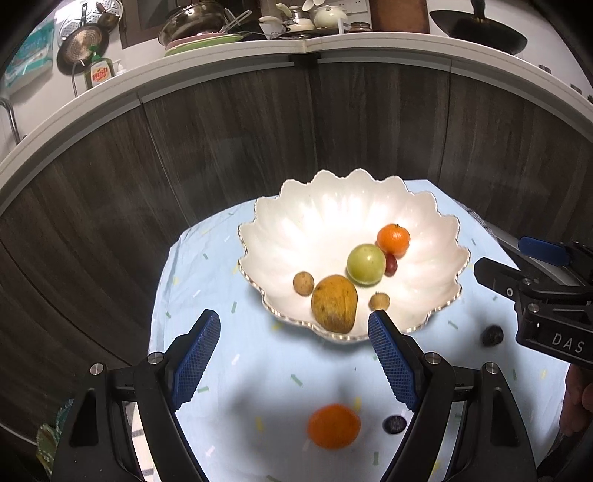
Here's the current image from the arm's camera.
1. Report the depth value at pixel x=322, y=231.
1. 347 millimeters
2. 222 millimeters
1
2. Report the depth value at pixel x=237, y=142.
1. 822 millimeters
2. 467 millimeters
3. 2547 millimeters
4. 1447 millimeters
2
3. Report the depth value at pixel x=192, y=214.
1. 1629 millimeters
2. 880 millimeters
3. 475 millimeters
3
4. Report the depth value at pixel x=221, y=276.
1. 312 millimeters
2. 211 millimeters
1
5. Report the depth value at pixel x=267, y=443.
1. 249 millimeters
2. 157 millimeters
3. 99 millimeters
2
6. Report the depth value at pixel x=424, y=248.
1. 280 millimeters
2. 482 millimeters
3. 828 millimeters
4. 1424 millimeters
1
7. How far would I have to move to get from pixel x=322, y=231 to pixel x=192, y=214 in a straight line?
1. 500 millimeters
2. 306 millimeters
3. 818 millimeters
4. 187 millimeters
2
